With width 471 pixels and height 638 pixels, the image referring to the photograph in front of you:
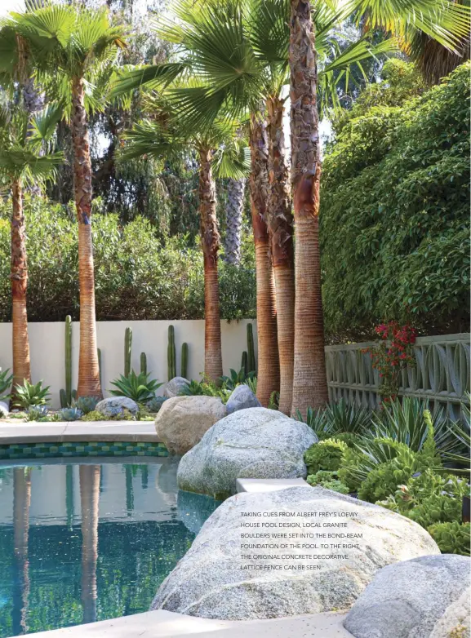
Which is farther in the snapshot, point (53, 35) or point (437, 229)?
point (53, 35)

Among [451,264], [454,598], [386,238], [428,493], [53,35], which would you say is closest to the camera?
[454,598]

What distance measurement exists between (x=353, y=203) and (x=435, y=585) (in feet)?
23.9

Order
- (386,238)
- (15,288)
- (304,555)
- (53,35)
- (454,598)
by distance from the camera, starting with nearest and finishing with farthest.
(454,598)
(304,555)
(386,238)
(53,35)
(15,288)

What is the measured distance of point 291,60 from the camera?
8.95 meters

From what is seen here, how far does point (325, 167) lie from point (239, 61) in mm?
2379

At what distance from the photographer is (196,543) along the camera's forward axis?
435 cm

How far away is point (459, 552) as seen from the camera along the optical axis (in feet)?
14.1

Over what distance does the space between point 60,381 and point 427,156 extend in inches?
428

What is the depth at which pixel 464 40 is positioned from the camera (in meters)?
10.3

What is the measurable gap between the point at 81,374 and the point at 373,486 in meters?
10.0

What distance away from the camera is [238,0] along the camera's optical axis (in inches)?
384

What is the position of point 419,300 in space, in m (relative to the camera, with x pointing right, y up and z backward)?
(1.98, 0.20, -7.96)

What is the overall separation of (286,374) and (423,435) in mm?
3305

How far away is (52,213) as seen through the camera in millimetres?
19016

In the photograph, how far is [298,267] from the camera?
29.7 ft

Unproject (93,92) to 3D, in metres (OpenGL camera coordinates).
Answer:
(-2.84, 4.53, -14.84)

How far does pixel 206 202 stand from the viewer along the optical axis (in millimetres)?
15031

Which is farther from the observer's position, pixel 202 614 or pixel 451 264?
pixel 451 264

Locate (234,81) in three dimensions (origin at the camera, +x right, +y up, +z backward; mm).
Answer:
(-11, 3284, -10266)

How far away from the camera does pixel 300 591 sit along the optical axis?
3.71m

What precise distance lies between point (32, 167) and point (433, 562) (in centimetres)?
1331
